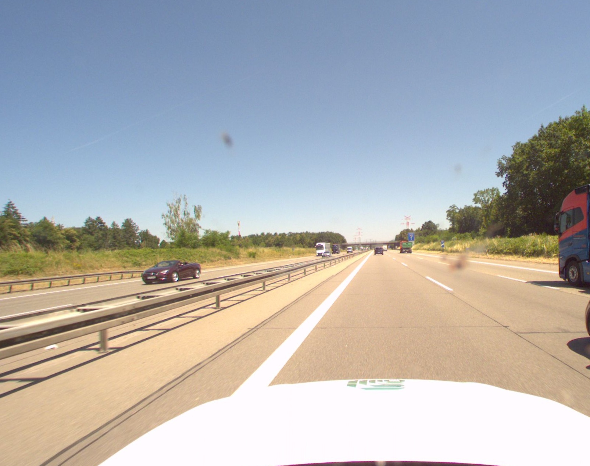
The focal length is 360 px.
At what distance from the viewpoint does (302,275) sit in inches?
825

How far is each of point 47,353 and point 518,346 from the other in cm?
726

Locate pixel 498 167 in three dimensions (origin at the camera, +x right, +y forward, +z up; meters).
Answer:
(38.52, 61.36, 12.33)

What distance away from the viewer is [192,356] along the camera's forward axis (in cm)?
550

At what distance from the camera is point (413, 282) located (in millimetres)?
14809

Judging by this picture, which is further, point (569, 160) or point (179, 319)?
point (569, 160)

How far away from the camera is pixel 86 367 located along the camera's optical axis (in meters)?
5.52

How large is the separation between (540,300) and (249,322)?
750 cm

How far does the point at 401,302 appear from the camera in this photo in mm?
9438

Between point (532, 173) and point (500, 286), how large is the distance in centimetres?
4350

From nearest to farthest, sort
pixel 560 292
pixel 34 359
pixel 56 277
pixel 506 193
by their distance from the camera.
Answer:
1. pixel 34 359
2. pixel 560 292
3. pixel 56 277
4. pixel 506 193

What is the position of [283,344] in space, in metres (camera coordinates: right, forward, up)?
(-0.12, 5.85, -1.78)

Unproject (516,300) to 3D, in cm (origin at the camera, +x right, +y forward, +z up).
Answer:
(616, 882, -185)

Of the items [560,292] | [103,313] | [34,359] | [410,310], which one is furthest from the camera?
[560,292]

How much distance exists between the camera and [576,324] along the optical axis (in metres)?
5.78

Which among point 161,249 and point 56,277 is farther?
point 161,249

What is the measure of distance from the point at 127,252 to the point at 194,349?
4090 cm

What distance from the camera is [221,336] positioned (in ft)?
21.8

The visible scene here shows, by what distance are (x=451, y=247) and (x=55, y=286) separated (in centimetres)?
6416

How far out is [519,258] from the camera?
104 feet

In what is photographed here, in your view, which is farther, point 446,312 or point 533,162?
point 533,162

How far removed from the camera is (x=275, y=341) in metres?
6.04

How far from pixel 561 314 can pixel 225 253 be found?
198ft
